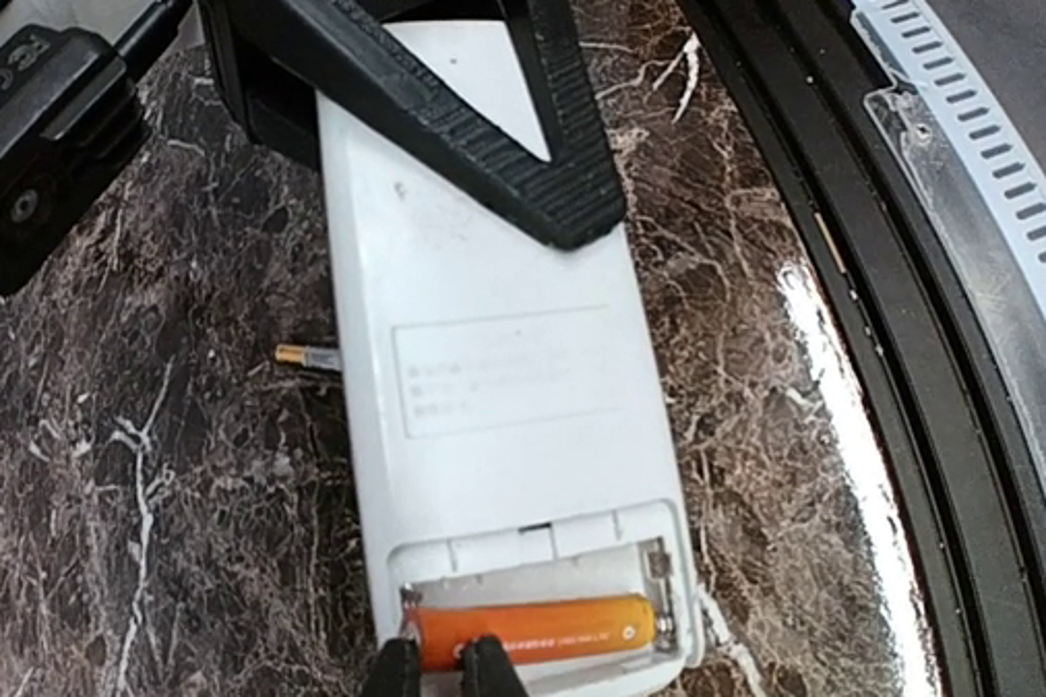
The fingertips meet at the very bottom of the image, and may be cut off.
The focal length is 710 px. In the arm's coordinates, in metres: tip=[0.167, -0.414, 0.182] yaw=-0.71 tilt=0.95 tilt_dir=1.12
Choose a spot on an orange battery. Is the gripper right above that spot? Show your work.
Orange battery: at (575, 627)
Going straight down, the gripper lands at: (598, 639)
Error right in the picture ≈ 0.017 m (as if seen from straight overhead; perspective puts the point's pixel left of the landing spot)
Error up in the picture ≈ 0.004 m
Picture right, in the arm's axes = (cos(yaw), sin(yaw)) = (cos(-0.71), sin(-0.71)) = (0.758, -0.652)
Picture up, in the arm's axes = (-sin(yaw), cos(yaw)) = (0.652, 0.758)
Move = error right × picture right + error up × picture up = 0.017 × (0.758, -0.652) + 0.004 × (0.652, 0.758) = (0.015, -0.008) m
New position = tip + move = (0.167, -0.414) + (0.015, -0.008) = (0.182, -0.422) m
Length of the move = √(0.015² + (-0.008)²) = 0.017 m
Lined up (within 0.02 m)? 0.017 < 0.02, so yes
